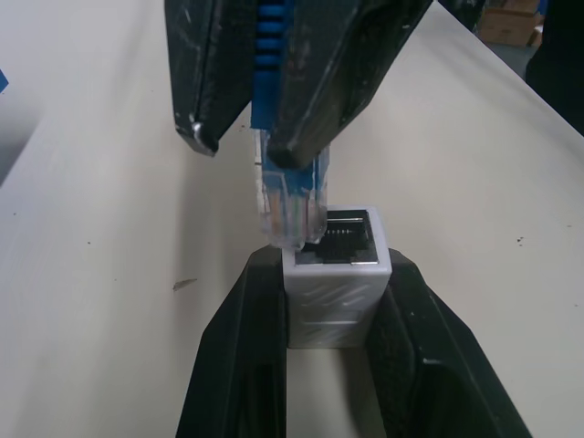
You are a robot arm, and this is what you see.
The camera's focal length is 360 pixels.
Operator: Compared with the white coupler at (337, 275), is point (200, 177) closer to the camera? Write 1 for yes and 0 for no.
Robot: 0
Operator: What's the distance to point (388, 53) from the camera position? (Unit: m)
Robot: ~0.06 m.
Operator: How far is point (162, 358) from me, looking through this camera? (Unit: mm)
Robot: ~91 mm.
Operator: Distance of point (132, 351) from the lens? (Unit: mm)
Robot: ~92 mm.
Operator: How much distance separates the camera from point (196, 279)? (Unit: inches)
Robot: ~4 in.
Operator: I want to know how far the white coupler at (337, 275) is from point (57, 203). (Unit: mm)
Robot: ~113 mm.
